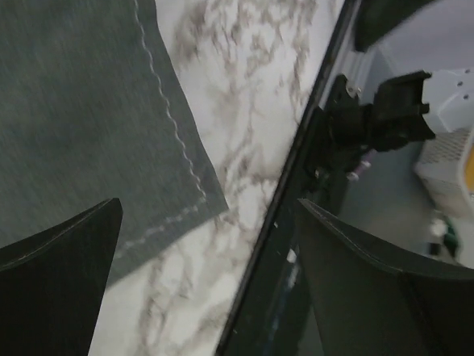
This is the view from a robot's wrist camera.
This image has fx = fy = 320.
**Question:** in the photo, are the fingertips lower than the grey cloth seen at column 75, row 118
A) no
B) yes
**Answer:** B

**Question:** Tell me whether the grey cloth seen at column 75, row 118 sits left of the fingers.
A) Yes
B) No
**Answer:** A

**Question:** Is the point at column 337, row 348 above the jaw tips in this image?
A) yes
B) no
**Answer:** B

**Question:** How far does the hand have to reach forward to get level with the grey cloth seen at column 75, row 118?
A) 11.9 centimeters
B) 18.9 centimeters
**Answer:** A

